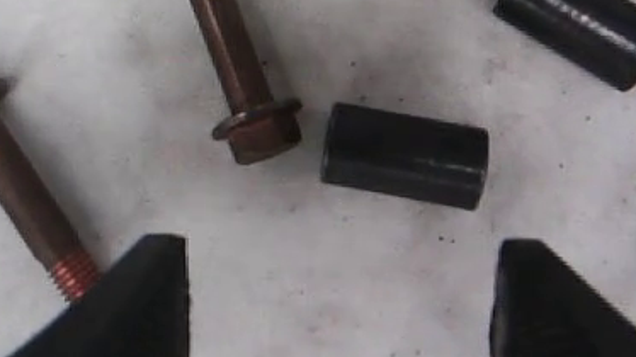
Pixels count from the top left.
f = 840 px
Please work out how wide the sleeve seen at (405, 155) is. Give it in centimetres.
1.7

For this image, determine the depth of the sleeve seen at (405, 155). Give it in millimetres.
173

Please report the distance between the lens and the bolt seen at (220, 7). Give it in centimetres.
18.3

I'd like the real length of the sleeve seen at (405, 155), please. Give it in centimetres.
3.4

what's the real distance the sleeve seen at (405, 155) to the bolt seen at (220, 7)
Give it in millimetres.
51

